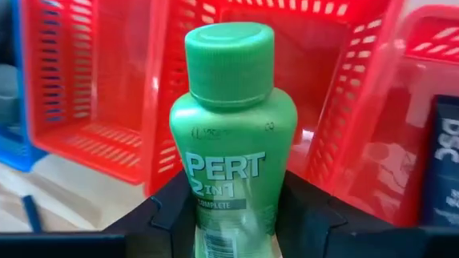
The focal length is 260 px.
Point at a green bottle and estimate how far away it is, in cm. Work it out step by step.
Position in the image: (232, 151)
Edge pixels: (178, 149), (290, 149)
Size in the image = 290 - 178 = 112 px
Physical size ≈ 3.2 cm
Distance = focal length × physical size / size in the image = 260 × 3.2 / 112 = 7.4 cm
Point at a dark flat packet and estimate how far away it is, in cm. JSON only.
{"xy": [444, 171], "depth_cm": 14.4}
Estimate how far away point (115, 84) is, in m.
0.220
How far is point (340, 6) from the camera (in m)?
0.143
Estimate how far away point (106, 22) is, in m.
0.209
